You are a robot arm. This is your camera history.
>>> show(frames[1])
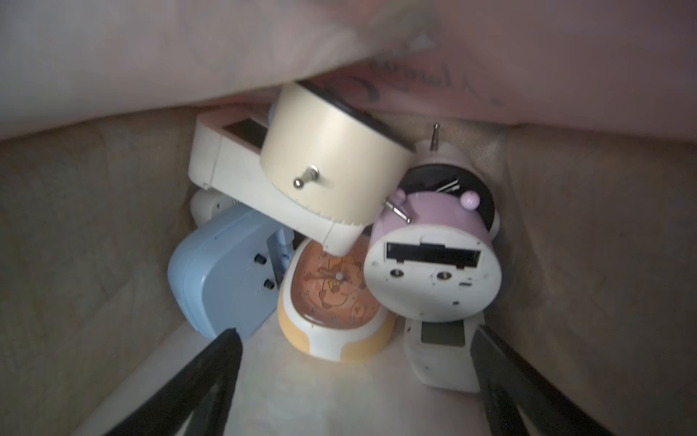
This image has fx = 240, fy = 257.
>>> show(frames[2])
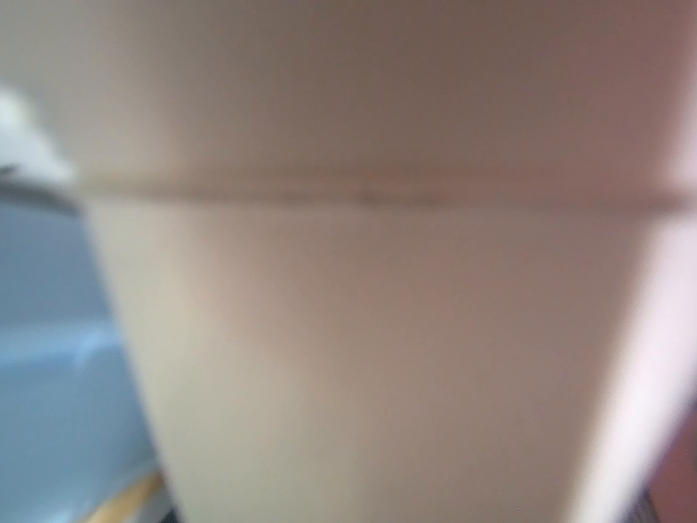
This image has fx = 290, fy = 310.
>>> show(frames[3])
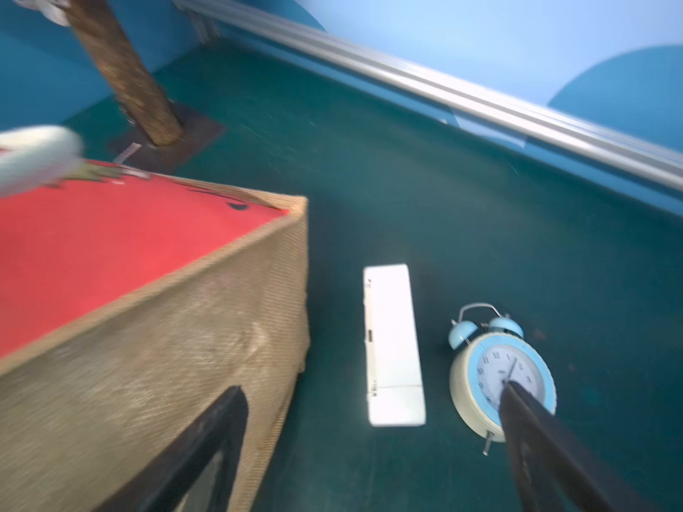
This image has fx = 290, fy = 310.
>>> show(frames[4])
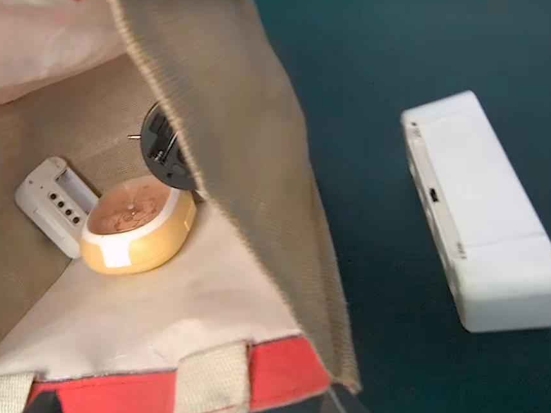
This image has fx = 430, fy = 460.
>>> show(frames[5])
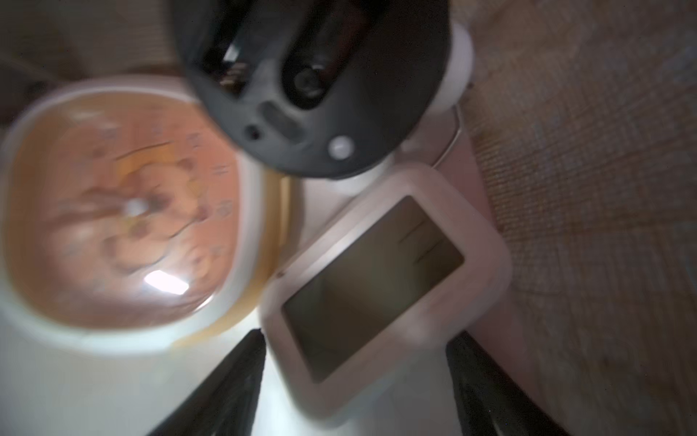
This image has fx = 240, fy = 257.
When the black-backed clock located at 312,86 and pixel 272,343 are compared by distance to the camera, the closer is the black-backed clock located at 312,86.
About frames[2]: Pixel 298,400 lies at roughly 0.056 metres from the camera.
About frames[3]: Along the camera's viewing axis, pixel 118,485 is 0.156 metres out.
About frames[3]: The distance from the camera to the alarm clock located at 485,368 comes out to 0.271 metres.
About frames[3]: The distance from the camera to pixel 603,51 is 0.333 metres.
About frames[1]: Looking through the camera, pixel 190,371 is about 0.073 metres away.
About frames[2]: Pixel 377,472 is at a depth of 0.058 metres.
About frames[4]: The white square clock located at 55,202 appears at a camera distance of 0.346 metres.
